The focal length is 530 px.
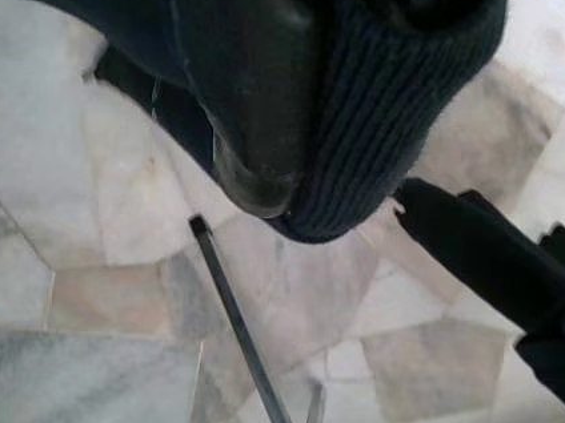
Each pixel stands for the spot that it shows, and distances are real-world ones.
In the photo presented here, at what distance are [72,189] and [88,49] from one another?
20.1 centimetres

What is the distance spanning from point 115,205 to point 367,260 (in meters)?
0.416

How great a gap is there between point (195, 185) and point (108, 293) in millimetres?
234

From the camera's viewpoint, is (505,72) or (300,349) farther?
(300,349)

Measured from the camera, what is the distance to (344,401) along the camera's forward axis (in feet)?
3.380

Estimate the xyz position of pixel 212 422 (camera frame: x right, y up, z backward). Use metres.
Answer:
(-0.134, -0.404, -0.997)

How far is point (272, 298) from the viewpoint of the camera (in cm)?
89.3

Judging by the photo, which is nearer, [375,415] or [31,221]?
[31,221]

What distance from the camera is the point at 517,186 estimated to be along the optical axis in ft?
2.860

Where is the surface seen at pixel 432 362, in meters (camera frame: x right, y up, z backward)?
(0.294, -0.297, -1.023)

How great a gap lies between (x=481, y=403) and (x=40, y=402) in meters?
0.867

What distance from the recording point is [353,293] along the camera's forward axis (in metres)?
0.930

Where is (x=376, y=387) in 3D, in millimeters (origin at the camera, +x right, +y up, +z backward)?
(185, -349, -1030)

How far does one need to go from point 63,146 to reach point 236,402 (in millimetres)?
551

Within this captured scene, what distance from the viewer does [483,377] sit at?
106.0 cm

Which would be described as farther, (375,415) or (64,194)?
(375,415)

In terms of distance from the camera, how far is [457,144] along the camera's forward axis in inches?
32.22

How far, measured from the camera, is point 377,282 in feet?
3.039

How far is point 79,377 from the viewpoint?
35.86 inches

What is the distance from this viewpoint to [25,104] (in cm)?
72.2

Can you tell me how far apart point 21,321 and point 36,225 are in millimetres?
178
